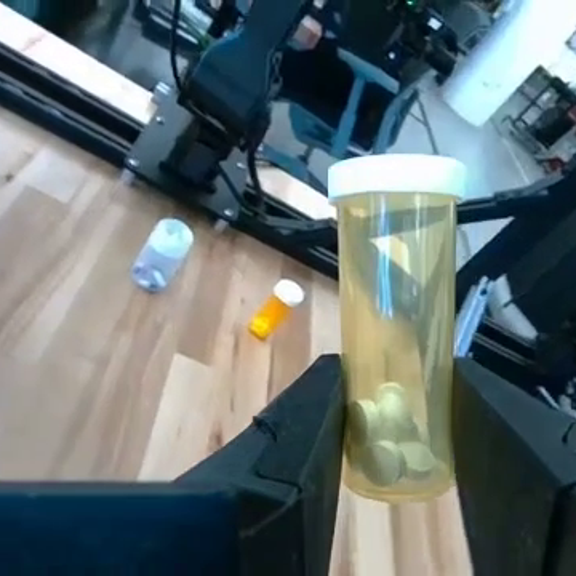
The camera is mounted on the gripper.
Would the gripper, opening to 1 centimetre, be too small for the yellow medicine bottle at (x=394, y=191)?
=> Yes.
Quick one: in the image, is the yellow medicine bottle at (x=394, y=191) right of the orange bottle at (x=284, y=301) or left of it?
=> Right.
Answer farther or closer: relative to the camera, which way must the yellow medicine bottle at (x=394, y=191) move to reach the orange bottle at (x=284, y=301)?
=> Farther.
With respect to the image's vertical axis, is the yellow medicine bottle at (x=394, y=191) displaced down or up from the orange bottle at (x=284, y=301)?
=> Up.
